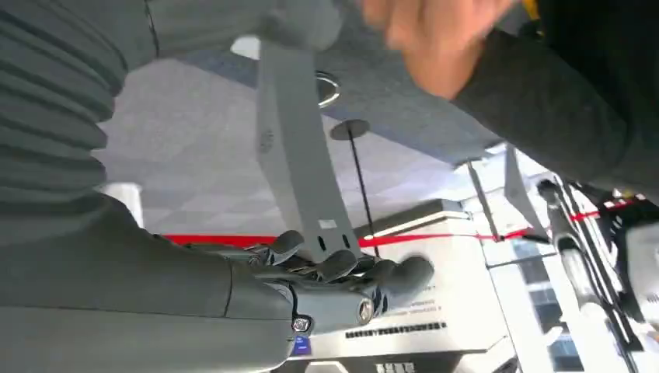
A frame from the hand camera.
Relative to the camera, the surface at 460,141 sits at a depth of 310 centimetres.
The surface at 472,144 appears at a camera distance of 323 centimetres.
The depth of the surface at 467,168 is 389 centimetres.
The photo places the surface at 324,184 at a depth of 119 centimetres.
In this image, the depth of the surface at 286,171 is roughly 113 centimetres.
